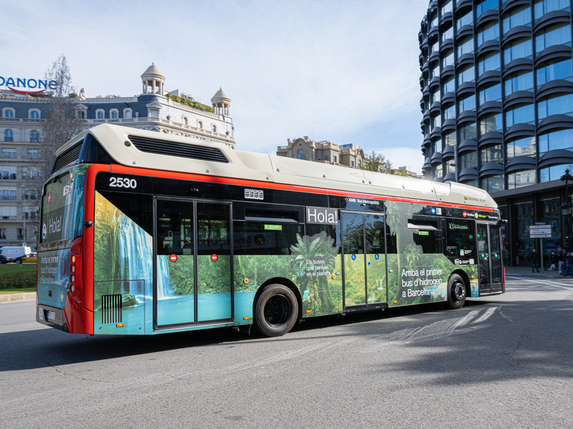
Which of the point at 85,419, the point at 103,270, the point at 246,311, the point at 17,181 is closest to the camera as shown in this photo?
the point at 85,419

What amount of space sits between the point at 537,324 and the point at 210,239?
673 centimetres

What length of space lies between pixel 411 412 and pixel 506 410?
0.91 meters

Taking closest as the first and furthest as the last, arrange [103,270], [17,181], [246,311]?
[103,270], [246,311], [17,181]

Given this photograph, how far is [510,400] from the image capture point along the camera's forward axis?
14.8 feet

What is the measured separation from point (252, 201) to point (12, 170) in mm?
71648

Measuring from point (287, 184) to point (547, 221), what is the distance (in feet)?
107

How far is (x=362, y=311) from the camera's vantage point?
34.5 ft

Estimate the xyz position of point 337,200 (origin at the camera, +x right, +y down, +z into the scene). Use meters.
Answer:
(1.04, -0.28, 9.08)

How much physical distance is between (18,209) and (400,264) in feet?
230

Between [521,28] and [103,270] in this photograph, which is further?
[521,28]

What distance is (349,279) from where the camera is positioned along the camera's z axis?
905cm

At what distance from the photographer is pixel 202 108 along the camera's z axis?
3120 inches

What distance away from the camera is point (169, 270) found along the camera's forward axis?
663cm

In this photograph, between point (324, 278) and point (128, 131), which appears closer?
point (128, 131)

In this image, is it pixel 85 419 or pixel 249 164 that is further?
pixel 249 164

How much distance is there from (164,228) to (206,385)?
2513mm

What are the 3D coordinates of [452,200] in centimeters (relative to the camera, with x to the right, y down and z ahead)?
(434, -36, 1166)

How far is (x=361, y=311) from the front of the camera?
9.40 metres

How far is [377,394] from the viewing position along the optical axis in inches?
185

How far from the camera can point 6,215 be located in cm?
6565

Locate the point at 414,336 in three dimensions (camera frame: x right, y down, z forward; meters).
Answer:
(2.24, 2.13, 7.80)

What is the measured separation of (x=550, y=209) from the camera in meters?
33.9
